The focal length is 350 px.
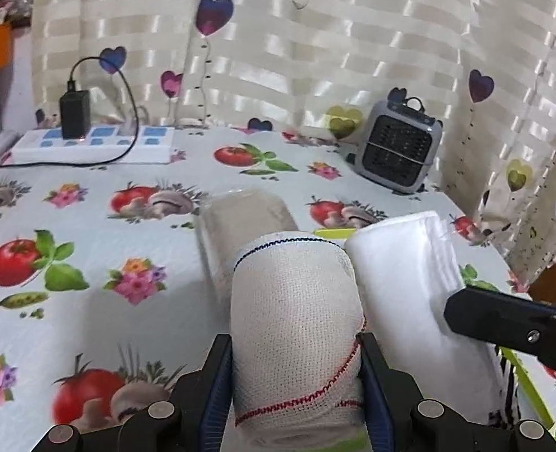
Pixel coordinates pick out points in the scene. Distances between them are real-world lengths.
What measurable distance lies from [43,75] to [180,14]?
0.267 meters

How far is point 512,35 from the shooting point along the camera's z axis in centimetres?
46.0

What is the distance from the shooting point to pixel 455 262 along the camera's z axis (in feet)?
0.460

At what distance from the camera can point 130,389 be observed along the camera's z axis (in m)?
0.217

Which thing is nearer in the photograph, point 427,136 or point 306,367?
point 306,367

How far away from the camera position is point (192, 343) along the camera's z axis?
26.2 cm

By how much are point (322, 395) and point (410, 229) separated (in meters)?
0.087

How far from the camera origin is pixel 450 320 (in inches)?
4.96

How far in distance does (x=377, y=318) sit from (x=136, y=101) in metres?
0.552

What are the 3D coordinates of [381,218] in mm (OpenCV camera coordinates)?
(144, -11, 471)

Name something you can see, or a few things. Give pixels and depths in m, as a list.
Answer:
- rolled bandage (296, 321): 0.105 m
- beige wrapped roll (244, 220): 0.298 m

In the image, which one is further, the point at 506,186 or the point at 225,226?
the point at 506,186

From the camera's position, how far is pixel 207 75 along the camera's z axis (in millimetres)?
528

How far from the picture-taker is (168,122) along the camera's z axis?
0.579 meters

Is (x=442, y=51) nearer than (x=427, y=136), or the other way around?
(x=427, y=136)

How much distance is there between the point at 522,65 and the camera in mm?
467

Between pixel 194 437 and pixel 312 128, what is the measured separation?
619 mm

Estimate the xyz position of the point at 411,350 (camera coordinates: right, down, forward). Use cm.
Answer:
(5.5, 5.1, 12.9)
